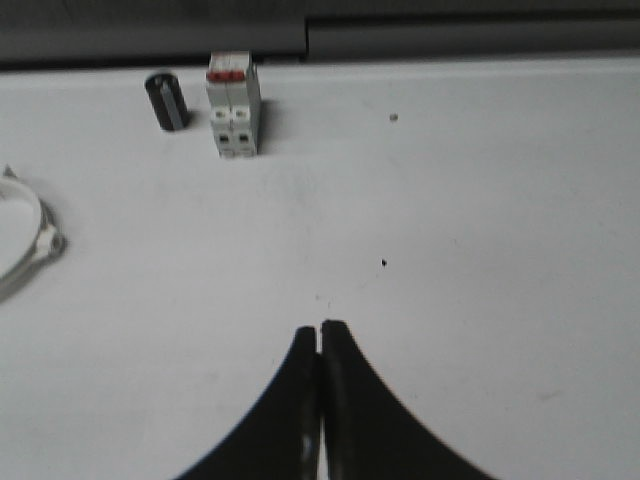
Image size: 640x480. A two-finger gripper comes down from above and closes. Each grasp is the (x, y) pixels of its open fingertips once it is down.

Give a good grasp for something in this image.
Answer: [[143, 116], [196, 102]]

